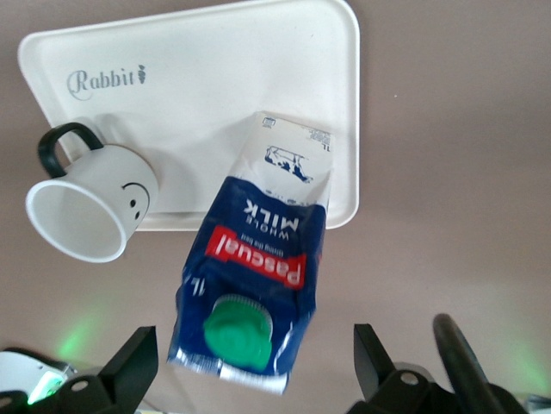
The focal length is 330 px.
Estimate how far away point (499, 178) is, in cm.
31.2
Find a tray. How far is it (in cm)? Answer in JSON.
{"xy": [215, 69], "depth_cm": 29.2}
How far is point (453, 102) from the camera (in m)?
0.280
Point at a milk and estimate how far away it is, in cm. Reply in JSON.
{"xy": [258, 259], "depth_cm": 18.4}
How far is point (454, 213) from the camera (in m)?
0.343
